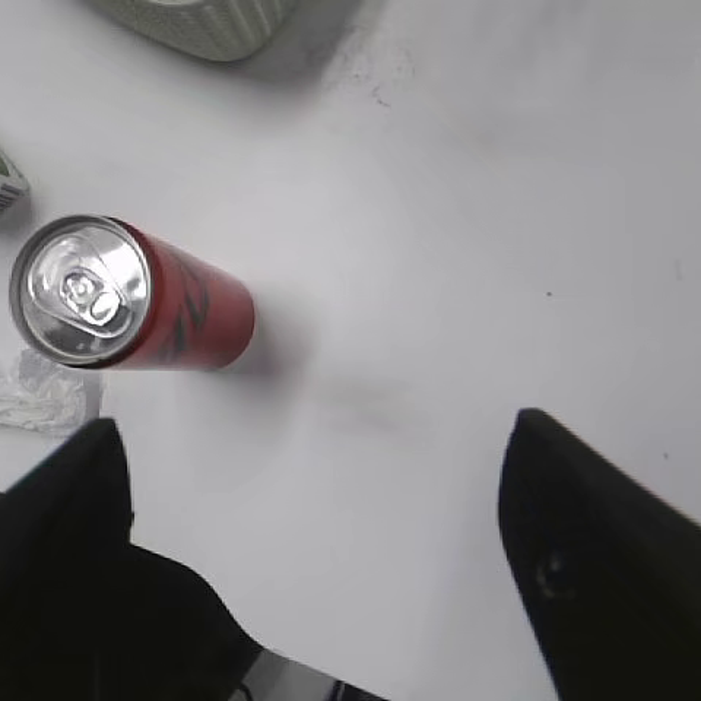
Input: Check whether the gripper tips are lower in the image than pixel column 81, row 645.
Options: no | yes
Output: no
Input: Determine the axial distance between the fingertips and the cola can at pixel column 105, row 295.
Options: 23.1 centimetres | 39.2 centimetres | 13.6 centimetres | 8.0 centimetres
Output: 13.6 centimetres
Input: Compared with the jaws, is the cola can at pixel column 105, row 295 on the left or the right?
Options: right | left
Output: left
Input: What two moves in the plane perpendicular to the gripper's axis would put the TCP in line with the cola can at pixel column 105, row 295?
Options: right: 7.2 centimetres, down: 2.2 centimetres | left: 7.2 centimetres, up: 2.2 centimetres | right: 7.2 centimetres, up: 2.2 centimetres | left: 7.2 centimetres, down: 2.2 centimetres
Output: left: 7.2 centimetres, down: 2.2 centimetres
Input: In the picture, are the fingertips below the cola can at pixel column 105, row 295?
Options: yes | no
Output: yes
